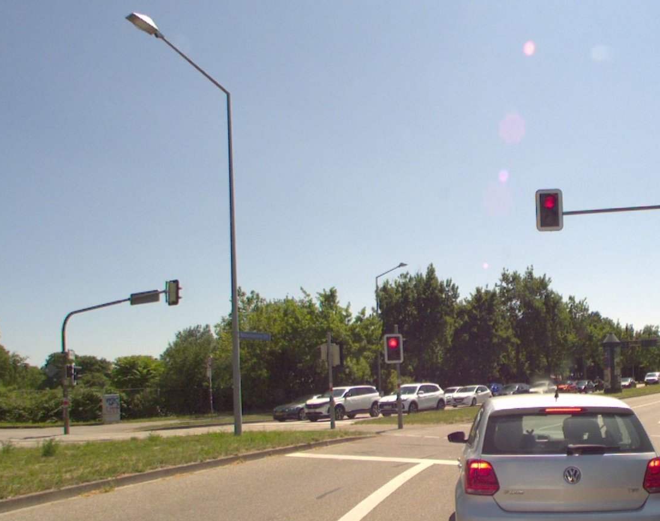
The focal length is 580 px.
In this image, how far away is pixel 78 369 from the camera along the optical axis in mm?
28893

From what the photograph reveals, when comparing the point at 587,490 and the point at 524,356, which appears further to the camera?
the point at 524,356

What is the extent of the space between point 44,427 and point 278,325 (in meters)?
13.5

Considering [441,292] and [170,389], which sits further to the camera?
[441,292]

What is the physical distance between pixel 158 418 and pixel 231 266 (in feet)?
67.7

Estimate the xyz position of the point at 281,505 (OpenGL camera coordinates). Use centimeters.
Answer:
(-63, -314, -753)

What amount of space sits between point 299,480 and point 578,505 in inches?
257

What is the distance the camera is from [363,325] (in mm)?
39967

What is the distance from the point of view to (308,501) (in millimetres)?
7613

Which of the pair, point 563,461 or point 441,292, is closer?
point 563,461

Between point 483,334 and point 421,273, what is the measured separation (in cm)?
1239

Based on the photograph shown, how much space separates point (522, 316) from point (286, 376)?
100 ft

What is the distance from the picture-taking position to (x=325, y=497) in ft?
25.5

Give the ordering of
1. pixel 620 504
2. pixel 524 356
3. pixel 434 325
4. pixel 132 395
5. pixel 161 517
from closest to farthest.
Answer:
pixel 620 504 → pixel 161 517 → pixel 132 395 → pixel 434 325 → pixel 524 356

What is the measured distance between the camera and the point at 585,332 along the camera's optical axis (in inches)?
2869

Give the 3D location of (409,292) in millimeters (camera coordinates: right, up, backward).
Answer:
(6223, -2319, -44960)

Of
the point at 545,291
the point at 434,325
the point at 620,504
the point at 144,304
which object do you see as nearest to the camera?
the point at 620,504

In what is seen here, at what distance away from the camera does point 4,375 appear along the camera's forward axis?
59.6 meters

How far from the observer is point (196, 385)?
1532 inches

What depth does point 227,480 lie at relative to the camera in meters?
9.86

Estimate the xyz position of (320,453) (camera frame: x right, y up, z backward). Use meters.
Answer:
(-0.21, -4.36, -13.34)

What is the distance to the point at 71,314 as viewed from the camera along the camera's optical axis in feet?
93.8

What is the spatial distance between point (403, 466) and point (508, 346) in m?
58.1
